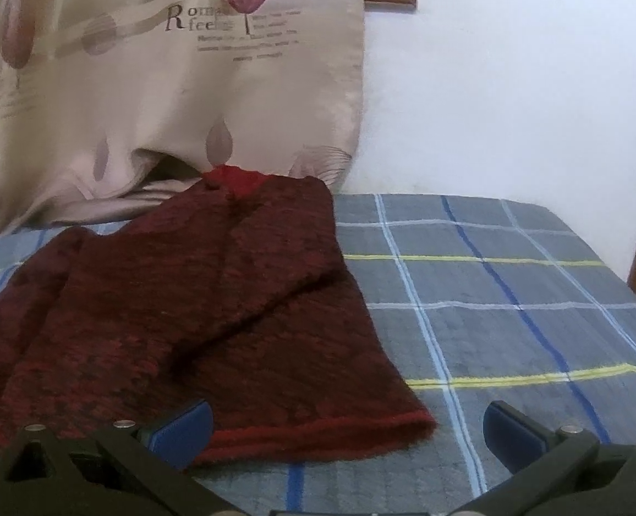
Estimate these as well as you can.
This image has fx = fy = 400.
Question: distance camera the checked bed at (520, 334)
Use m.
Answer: 0.318 m

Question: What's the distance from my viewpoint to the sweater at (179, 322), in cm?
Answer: 27.5 cm

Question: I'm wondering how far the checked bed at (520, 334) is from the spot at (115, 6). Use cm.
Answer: 79.1 cm

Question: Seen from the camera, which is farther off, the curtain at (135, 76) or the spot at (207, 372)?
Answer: The curtain at (135, 76)

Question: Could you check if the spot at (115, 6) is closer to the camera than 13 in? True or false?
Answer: False

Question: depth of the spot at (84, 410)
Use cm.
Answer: 18.4 cm

